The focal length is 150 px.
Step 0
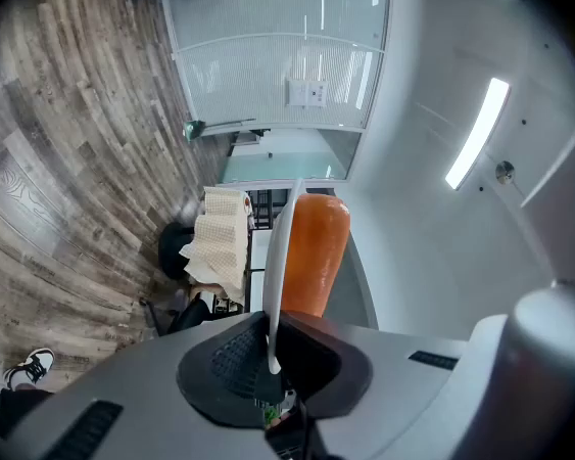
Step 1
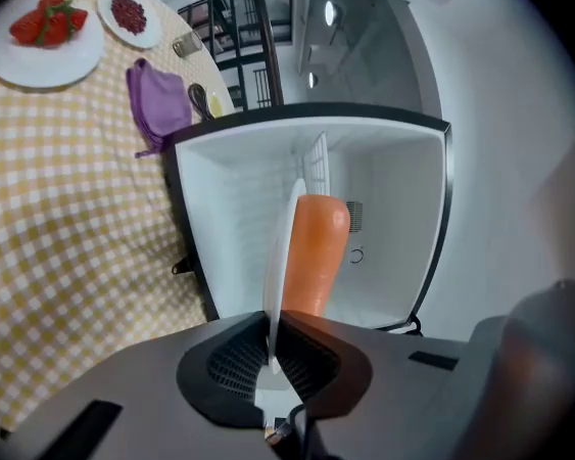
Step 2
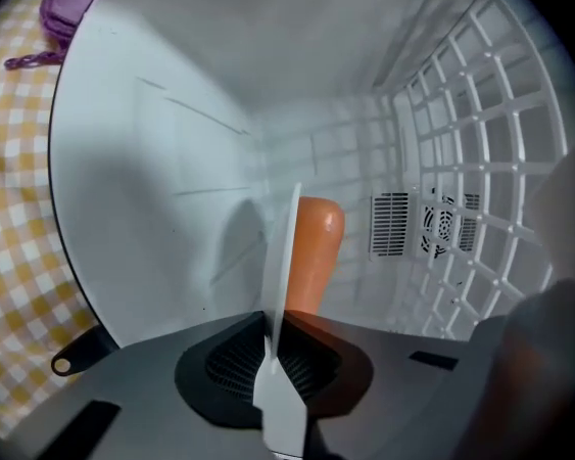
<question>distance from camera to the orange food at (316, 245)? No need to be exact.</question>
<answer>11 centimeters.</answer>
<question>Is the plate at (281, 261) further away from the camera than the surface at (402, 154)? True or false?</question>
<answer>False.</answer>
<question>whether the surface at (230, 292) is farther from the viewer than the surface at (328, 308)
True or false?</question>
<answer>False.</answer>
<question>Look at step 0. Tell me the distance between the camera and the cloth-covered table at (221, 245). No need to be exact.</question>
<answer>81 centimeters.</answer>
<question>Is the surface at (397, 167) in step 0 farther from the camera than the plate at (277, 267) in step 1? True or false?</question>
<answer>True.</answer>
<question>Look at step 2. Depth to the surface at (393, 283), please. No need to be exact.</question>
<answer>20 centimeters.</answer>
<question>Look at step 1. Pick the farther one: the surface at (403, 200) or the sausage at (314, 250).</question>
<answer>The surface at (403, 200).</answer>
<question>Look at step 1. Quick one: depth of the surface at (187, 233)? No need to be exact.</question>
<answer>22 centimeters.</answer>
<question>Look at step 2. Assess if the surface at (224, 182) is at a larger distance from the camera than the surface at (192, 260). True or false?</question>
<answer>True.</answer>
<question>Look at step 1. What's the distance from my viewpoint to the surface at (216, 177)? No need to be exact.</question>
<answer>29 centimeters.</answer>
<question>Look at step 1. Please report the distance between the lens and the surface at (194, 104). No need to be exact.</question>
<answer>26 centimeters.</answer>
